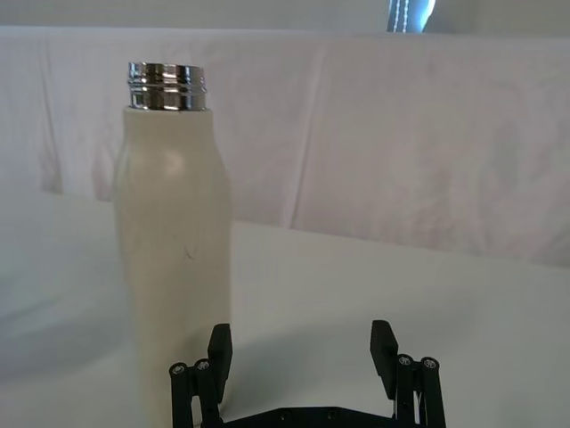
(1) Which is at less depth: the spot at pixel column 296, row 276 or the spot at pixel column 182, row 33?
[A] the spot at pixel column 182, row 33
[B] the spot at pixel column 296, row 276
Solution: B
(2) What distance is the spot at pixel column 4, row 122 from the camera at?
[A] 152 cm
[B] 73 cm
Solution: B
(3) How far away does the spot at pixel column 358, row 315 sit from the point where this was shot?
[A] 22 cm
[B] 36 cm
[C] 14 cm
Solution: B
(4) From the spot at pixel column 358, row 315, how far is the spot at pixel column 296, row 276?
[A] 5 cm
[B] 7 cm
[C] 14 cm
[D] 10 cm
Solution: D
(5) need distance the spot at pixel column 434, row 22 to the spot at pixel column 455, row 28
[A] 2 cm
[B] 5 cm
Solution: B
